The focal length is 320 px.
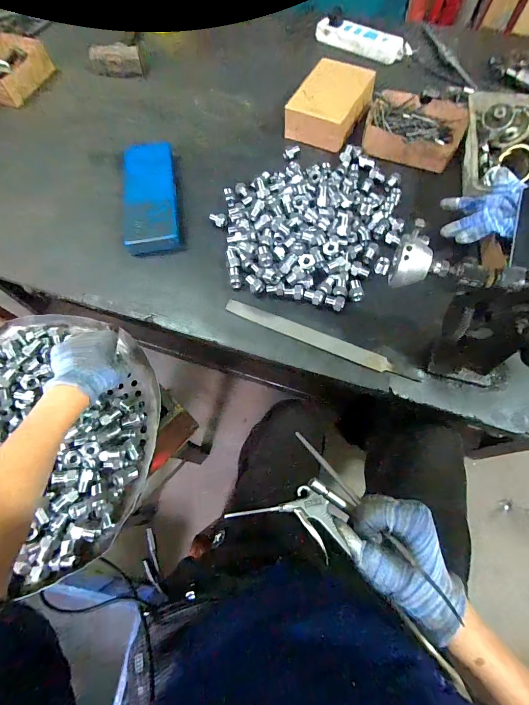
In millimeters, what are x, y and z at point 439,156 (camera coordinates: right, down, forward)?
(320, -359, 592)

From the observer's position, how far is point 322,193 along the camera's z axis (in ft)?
1.70

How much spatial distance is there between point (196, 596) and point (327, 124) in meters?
0.81

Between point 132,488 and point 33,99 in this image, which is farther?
point 33,99

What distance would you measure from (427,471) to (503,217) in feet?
1.33

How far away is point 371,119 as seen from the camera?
23.78 inches

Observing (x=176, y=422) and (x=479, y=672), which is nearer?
(x=479, y=672)

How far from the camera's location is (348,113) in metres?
0.61

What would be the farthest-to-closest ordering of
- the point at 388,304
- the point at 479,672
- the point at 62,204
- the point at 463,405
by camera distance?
the point at 62,204
the point at 388,304
the point at 463,405
the point at 479,672

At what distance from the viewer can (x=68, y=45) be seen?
0.78 meters

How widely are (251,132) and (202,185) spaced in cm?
18.7

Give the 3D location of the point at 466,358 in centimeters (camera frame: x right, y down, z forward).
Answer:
(28.3, 0.9, 45.4)

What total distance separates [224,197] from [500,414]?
1.844 feet

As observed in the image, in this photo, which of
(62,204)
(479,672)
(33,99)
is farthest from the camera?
(33,99)

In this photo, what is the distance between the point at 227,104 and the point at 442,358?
723mm

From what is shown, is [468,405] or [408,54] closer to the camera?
[468,405]

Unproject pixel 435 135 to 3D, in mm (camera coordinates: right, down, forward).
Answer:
(322, -408, 609)

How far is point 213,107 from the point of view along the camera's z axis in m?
0.73

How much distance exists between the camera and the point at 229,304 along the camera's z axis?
512 millimetres

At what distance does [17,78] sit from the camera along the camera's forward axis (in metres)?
0.72

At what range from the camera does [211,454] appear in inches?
38.74

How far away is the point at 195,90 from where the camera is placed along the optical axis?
0.75 m

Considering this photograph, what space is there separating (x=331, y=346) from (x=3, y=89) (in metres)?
0.90
